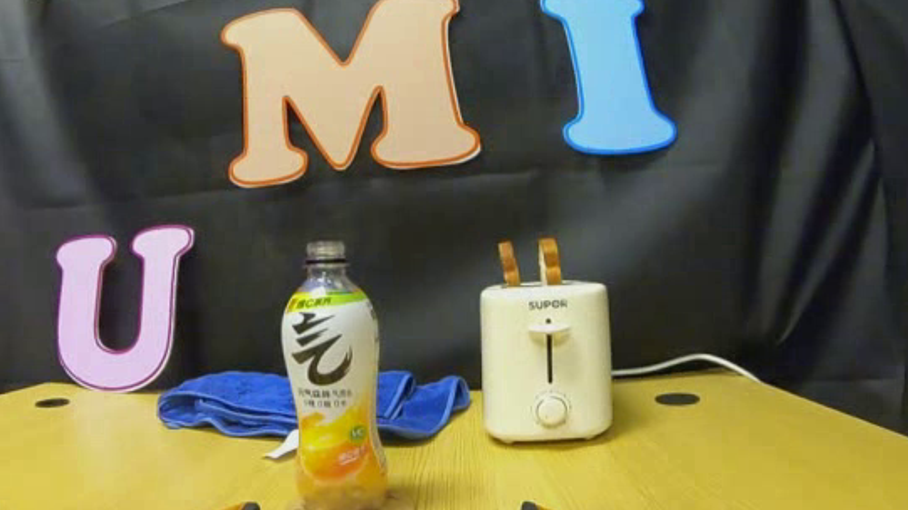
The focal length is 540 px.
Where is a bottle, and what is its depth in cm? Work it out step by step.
Location: (328, 324)
Opposite edges: (290, 382), (376, 377)
Span in pixels = sqrt((376 - 290)^2 + (382 - 377)^2) = 86 px
Physical span ≈ 5.6 cm
Depth = focal length * physical span / span in pixels = 540 * 5.6 / 86 = 35.2 cm
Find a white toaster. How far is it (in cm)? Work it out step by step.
Location: (544, 319)
Opposite edges: (482, 364), (610, 358)
Span in pixels = sqrt((610 - 482)^2 + (364 - 358)^2) = 128 px
Physical span ≈ 12.6 cm
Depth = focal length * physical span / span in pixels = 540 * 12.6 / 128 = 53.2 cm
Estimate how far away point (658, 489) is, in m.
0.356
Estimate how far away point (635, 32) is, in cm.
69.5
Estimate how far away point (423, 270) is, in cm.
77.5
